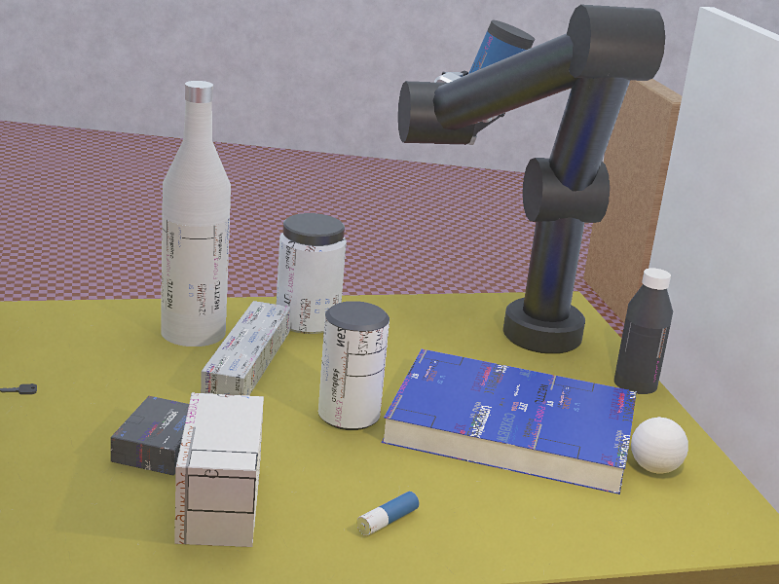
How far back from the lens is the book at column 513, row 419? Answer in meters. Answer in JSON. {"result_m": 1.21}
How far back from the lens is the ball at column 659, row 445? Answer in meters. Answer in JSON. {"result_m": 1.17}
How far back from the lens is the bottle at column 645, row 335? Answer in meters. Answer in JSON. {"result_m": 1.32}
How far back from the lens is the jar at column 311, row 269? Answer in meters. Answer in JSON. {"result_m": 1.38}
